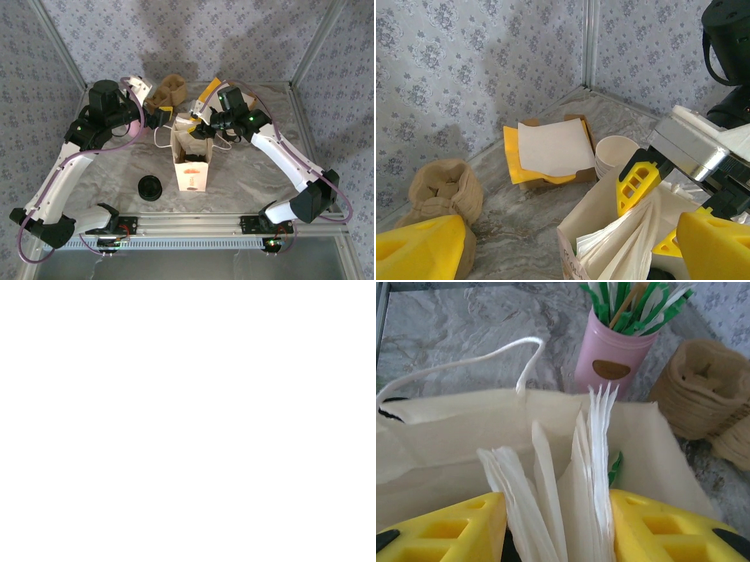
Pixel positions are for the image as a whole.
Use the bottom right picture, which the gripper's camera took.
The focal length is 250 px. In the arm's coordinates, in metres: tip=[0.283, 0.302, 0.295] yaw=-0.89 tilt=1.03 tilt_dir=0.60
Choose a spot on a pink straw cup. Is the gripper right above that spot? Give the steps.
Pink straw cup: pixel (613, 359)
Where the gripper would land: (530, 553)
Offset right in the picture ≈ 0.110 m
Offset up in the picture ≈ 0.237 m
Picture right, in the arm's axes = (cos(yaw), sin(yaw)) = (cos(-0.89), sin(-0.89)) = (0.629, -0.777)
Picture up, in the arm's axes = (-sin(yaw), cos(yaw)) = (0.777, 0.629)
Move = offset right × picture right + offset up × picture up = 0.110 × (0.629, -0.777) + 0.237 × (0.777, 0.629) = (0.253, 0.064) m
New position = tip + move = (0.283, 0.302) + (0.253, 0.064) = (0.536, 0.366) m
Length of the move = √(0.253² + 0.064²) = 0.261 m
Lined up (within 0.02 m)? 0.261 ≥ 0.02, so no
